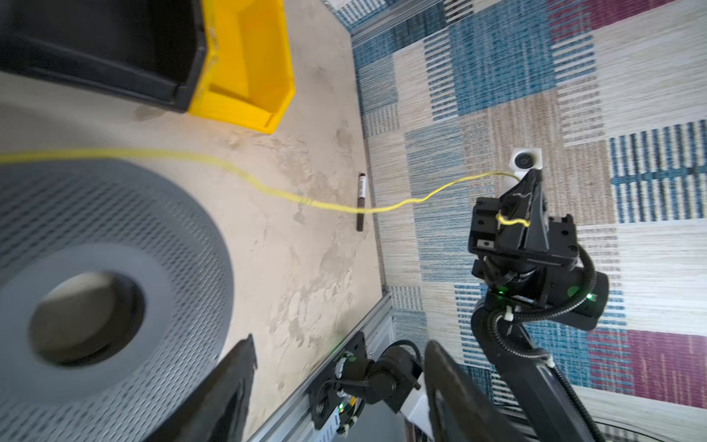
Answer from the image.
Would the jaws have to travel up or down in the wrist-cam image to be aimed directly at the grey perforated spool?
Shift up.
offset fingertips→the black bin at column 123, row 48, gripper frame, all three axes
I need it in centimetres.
About 20.6 centimeters left, 11.5 centimeters up and 22.3 centimeters forward.
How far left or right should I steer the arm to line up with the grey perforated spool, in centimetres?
Best guess: 16.0 centimeters left.
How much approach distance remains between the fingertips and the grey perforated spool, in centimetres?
Around 8.4 centimeters forward.
